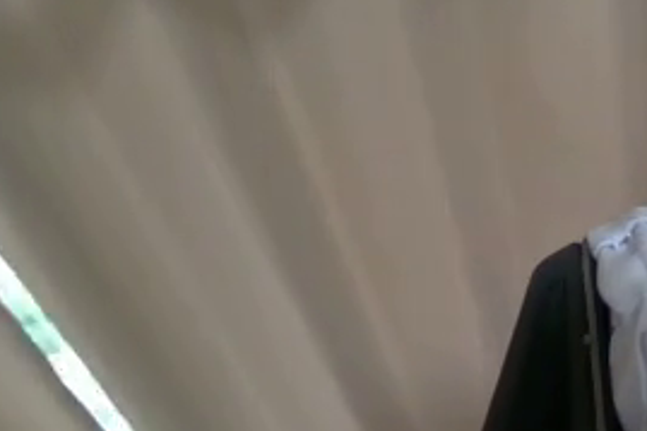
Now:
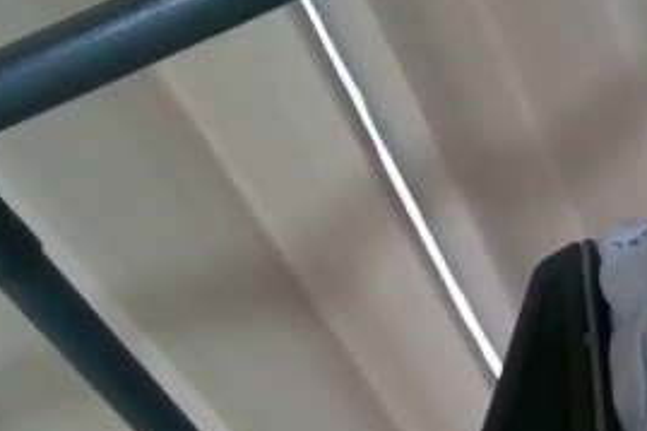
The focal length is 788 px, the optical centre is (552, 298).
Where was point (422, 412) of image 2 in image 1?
out of view
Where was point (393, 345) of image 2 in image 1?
out of view
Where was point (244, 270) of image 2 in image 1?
out of view
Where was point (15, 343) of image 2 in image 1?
out of view
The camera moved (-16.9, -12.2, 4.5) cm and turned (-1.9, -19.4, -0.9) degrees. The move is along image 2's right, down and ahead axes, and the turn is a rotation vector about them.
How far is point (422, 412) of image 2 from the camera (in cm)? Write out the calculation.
In image 1: out of view, so can't triangulate
Estimated depth ≈ 73.4 cm
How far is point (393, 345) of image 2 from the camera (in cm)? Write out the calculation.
In image 1: out of view, so can't triangulate
Estimated depth ≈ 67.7 cm
